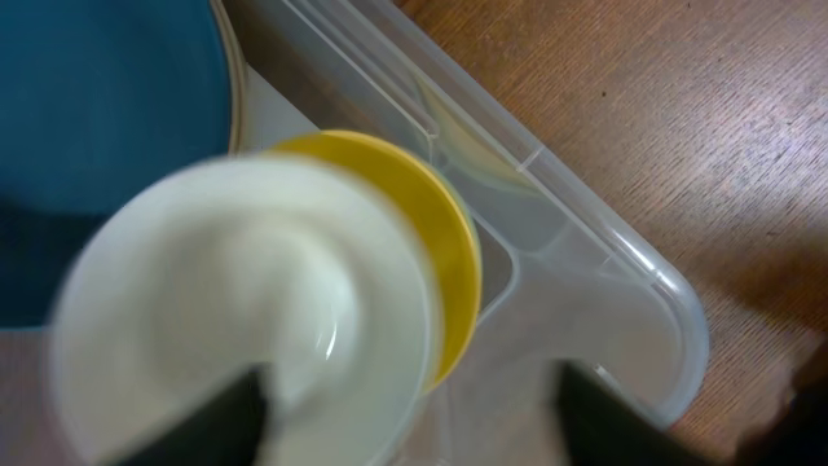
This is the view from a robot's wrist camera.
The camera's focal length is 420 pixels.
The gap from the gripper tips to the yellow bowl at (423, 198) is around 8.7 centimetres.
